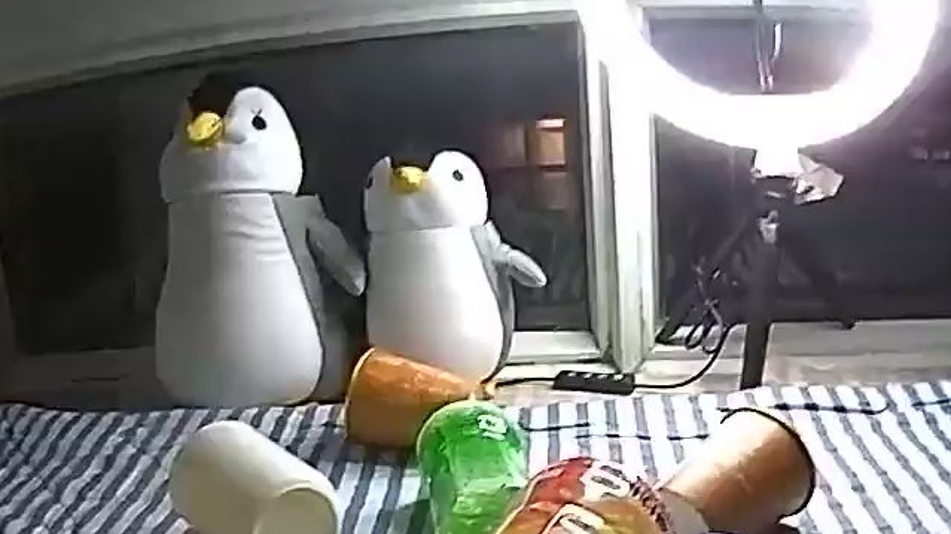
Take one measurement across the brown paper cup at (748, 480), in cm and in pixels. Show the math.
Physical size ≈ 6.5 cm
Opposite edges: (705, 441), (788, 516)
Size in the image = √((788 − 705)² + (516 − 441)²) = 112 px
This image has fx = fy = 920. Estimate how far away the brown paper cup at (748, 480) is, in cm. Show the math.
Depth = focal length × physical size ÷ size in the image = 920 × 6.5 ÷ 112 = 53.4 cm
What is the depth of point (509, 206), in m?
0.860
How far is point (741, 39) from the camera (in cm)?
75.4
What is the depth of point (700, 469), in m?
0.504
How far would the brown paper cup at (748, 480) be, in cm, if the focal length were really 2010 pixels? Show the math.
Depth = focal length × physical size ÷ size in the image = 2010 × 6.5 ÷ 112 = 116.7 cm
